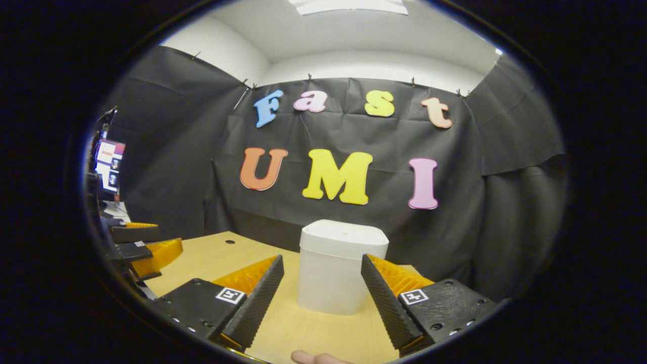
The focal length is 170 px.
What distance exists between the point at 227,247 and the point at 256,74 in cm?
162.7

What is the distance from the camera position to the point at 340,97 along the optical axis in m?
0.942

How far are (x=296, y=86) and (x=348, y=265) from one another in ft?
4.354

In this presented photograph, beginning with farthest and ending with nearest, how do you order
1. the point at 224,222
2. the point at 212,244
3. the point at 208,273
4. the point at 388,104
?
the point at 224,222 > the point at 388,104 > the point at 212,244 > the point at 208,273

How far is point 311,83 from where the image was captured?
100.9 centimetres

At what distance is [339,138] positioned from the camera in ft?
2.919

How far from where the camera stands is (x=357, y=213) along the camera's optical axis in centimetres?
81.8

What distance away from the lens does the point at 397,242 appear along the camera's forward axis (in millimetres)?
740

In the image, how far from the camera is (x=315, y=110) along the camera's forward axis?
95.2 cm

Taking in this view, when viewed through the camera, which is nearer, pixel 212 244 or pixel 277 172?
pixel 212 244

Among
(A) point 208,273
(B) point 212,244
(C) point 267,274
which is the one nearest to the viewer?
(C) point 267,274

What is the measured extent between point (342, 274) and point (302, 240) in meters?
0.129

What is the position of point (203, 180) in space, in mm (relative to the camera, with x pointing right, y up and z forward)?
(-847, 52, 889)

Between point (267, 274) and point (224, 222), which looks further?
point (224, 222)

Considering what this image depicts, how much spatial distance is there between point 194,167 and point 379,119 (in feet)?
4.039

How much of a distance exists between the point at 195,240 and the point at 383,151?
3.919 feet

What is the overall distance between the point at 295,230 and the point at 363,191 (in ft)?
1.431

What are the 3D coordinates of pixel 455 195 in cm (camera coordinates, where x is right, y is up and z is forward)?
(71.4, -5.3, 66.4)

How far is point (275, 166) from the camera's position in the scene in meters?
0.935

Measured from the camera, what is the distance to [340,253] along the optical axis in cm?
31.6

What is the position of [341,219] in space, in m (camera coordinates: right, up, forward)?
(0.087, -0.193, 0.832)

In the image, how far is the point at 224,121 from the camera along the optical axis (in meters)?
0.949

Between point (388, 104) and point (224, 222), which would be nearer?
point (388, 104)
